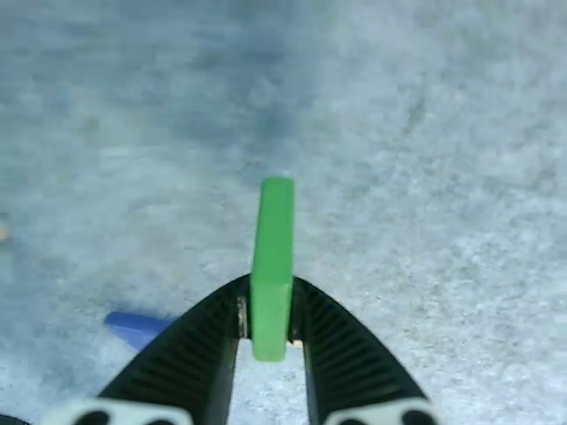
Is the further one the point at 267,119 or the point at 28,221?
the point at 28,221

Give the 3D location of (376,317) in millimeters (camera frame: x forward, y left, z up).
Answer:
(173, -35, -45)

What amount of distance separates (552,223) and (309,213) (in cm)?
8.3

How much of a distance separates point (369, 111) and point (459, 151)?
0.103 ft

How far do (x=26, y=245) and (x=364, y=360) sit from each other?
0.160 meters

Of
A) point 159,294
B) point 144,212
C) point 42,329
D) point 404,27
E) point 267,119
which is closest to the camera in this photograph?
point 404,27

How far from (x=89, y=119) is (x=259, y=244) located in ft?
0.271

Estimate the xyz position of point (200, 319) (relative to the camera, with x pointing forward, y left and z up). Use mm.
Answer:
(100, 23, -26)

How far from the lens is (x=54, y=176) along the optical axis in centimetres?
15.3

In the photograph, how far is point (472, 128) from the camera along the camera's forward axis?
121 millimetres

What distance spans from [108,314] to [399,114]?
159 millimetres

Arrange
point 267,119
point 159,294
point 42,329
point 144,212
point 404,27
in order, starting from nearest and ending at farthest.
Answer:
point 404,27, point 267,119, point 144,212, point 159,294, point 42,329

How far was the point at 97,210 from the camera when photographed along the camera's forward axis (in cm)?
15.9

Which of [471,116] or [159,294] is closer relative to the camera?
[471,116]

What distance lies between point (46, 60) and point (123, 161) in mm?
39

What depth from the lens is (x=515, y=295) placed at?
15.5 centimetres

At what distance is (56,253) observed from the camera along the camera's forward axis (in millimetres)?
176

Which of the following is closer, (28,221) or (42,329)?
(28,221)

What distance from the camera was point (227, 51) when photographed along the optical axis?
0.386 ft

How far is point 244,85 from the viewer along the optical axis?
12.3cm

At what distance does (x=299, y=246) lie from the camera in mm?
157

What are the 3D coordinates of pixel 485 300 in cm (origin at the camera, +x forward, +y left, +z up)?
(15.8, -7.5, -3.5)

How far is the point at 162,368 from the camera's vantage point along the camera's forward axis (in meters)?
0.085
